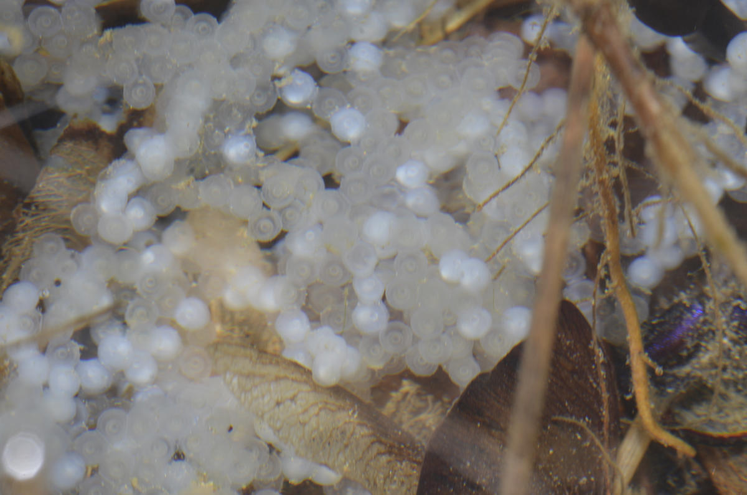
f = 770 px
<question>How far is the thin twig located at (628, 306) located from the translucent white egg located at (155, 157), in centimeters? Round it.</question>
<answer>4 centimeters</answer>
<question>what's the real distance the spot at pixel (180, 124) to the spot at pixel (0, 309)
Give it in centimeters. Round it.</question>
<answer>2 centimeters</answer>
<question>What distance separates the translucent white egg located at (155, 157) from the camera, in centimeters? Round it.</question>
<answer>7 centimeters</answer>
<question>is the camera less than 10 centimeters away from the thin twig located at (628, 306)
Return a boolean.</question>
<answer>true</answer>
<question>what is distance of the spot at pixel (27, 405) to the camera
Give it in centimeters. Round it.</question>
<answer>6 centimeters</answer>
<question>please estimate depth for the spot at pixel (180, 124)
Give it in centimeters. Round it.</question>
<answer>7 centimeters</answer>
